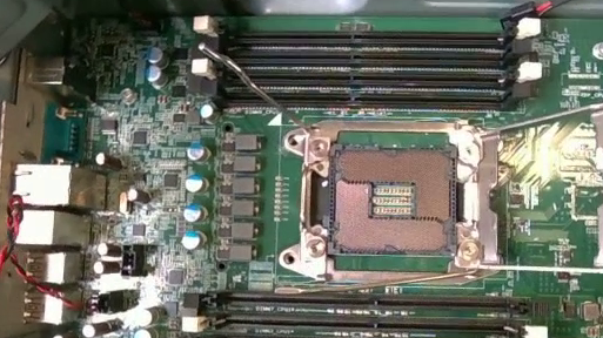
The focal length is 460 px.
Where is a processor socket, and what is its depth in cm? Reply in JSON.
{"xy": [395, 195], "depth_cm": 21.8}
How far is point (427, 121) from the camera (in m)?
0.221
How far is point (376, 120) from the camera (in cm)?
22.2
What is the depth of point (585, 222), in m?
0.215
